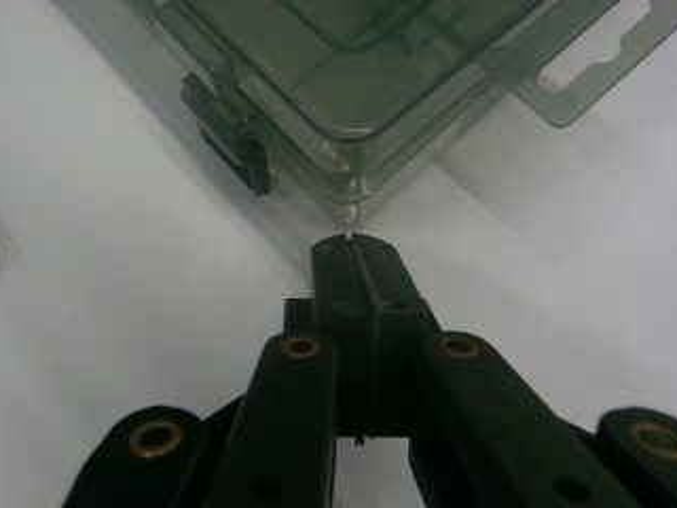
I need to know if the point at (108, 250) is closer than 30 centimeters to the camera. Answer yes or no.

Yes.

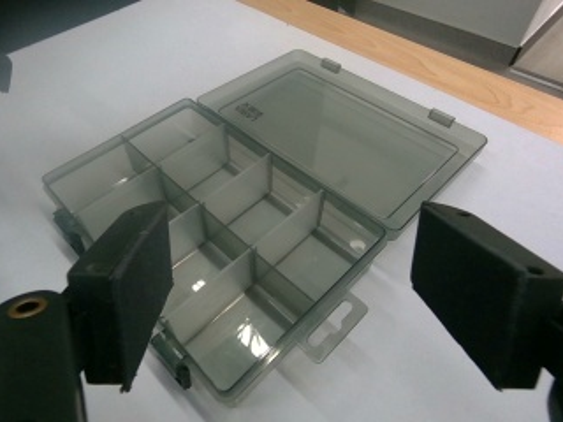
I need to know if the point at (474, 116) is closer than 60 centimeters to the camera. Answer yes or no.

Yes.

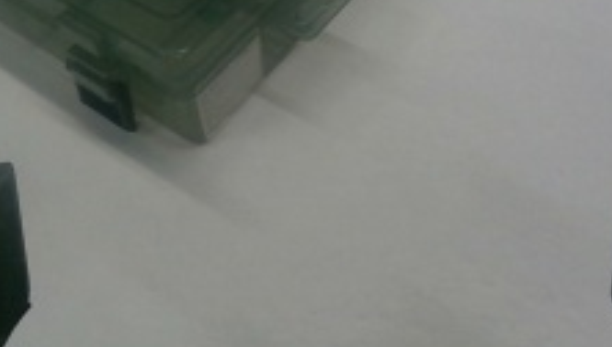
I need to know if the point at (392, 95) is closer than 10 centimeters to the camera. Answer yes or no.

No.

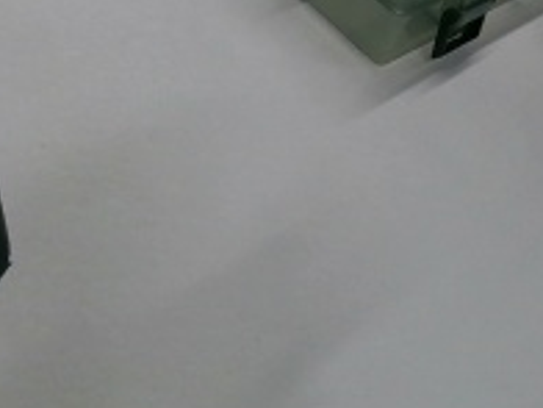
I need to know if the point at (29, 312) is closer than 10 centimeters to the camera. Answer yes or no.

No.

